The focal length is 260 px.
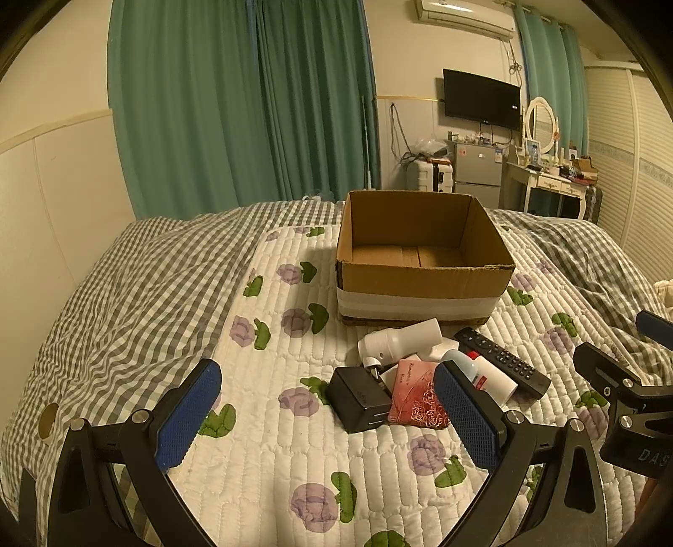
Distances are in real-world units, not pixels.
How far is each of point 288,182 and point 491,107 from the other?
193.4 cm

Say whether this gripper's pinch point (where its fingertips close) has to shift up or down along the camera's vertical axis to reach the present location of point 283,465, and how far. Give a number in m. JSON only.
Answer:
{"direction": "down", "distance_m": 0.123}

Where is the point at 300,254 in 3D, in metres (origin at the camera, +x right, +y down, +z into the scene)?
(-0.047, -0.060, 0.456)

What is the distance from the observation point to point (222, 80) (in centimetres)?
111.4

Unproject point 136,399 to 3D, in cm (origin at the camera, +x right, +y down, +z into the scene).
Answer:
(-17.2, 10.0, 17.1)

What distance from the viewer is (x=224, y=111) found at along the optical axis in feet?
4.003

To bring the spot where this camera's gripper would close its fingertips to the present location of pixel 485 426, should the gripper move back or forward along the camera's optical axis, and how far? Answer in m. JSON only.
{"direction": "back", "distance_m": 0.070}

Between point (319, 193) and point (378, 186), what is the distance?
0.518 metres

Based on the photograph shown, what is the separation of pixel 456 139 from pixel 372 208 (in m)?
1.757

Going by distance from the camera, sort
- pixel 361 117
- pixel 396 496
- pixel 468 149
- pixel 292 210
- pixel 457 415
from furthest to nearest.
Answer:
pixel 361 117, pixel 468 149, pixel 292 210, pixel 396 496, pixel 457 415

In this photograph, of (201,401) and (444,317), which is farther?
(444,317)

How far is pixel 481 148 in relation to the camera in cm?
141.3

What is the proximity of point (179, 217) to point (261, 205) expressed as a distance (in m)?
0.706

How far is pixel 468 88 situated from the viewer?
4.514ft

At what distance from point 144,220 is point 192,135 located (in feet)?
2.146

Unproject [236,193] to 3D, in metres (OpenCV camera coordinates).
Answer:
(-0.571, -0.597, 1.499)

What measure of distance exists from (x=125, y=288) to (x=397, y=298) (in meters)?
0.415

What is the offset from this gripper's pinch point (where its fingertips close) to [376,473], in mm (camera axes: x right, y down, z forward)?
(46, 134, 58)

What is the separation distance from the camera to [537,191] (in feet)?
5.329

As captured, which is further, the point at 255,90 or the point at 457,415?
the point at 255,90

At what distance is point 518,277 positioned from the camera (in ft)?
1.144

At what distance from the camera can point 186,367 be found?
22.1 cm

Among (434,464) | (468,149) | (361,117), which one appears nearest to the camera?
(434,464)

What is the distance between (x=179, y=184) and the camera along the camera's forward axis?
1022mm

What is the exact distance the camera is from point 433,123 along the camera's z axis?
5.492 ft

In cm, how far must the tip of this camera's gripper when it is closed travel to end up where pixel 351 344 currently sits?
20.5
